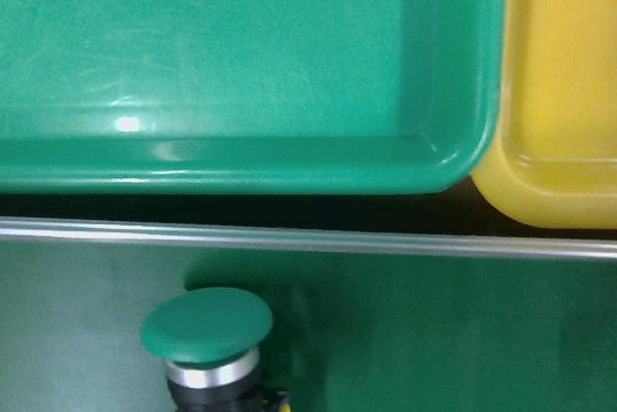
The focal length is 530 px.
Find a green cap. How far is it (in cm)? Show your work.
Pixel: (206, 326)
Endpoints: (142, 336), (271, 315)
Size in pixels = sqrt((271 - 142)**2 + (336 - 315)**2) = 131 px
True size ~ 4.0 cm
Distance from the camera = focal length * true size / size in pixels = 530 * 4.0 / 131 = 16.2 cm
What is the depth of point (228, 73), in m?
0.22
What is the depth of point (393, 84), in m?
0.22
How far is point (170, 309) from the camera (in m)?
0.17
